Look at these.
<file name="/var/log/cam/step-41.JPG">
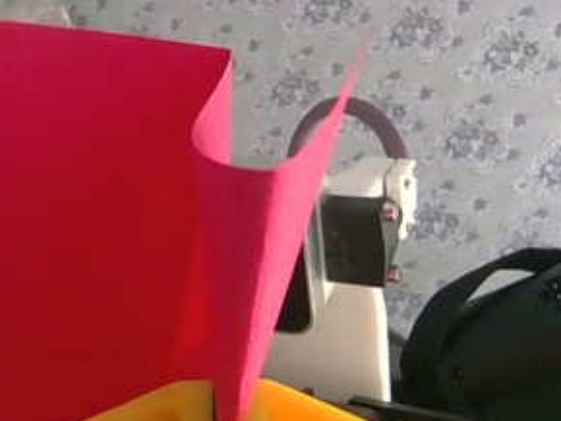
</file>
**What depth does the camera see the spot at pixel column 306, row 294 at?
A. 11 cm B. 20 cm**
B. 20 cm

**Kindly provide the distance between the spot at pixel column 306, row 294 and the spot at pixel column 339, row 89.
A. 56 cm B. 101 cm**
A. 56 cm

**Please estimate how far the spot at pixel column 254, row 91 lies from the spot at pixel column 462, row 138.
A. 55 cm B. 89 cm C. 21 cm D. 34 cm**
C. 21 cm

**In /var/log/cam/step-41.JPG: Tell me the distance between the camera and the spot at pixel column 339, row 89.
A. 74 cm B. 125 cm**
A. 74 cm

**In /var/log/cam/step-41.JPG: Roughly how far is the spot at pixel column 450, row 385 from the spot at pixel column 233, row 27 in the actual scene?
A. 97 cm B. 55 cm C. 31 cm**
B. 55 cm

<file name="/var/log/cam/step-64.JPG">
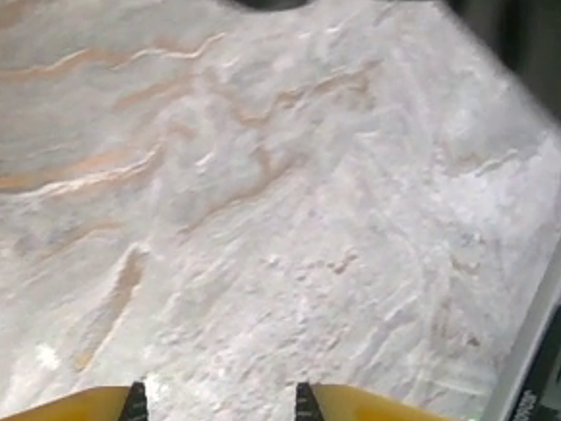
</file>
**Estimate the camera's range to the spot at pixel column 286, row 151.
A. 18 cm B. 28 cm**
A. 18 cm

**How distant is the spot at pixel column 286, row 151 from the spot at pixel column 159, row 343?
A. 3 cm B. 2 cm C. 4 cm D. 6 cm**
D. 6 cm

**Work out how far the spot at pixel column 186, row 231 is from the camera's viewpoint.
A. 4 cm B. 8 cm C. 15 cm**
C. 15 cm

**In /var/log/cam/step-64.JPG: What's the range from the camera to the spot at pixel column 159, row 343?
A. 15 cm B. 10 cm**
A. 15 cm

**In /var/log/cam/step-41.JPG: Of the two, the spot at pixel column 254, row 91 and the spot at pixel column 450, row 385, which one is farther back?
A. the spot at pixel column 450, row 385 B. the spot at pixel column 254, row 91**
B. the spot at pixel column 254, row 91

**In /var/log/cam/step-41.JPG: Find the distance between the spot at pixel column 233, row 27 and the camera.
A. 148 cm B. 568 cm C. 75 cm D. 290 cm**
C. 75 cm

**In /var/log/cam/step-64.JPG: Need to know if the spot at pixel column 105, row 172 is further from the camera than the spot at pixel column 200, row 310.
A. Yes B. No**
B. No

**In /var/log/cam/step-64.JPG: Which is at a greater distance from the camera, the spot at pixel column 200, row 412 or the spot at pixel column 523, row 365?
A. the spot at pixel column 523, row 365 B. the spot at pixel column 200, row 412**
A. the spot at pixel column 523, row 365

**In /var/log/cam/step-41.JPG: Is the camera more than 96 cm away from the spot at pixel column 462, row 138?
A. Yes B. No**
B. No

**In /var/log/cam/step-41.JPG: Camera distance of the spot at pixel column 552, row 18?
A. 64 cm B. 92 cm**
A. 64 cm

